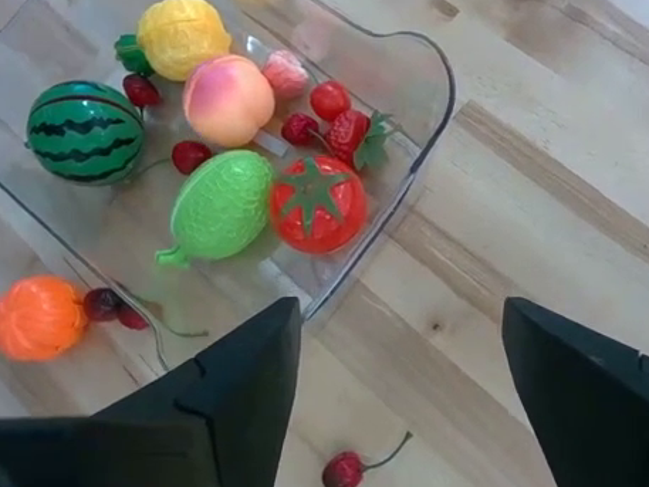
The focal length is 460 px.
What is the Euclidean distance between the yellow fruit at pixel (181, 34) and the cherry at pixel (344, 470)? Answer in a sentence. That's roughly 26.9 centimeters.
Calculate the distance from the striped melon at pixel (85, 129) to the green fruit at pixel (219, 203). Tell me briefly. About 9.2 centimeters, straight-line.
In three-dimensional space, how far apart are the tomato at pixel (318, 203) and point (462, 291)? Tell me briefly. About 10.0 centimeters apart.
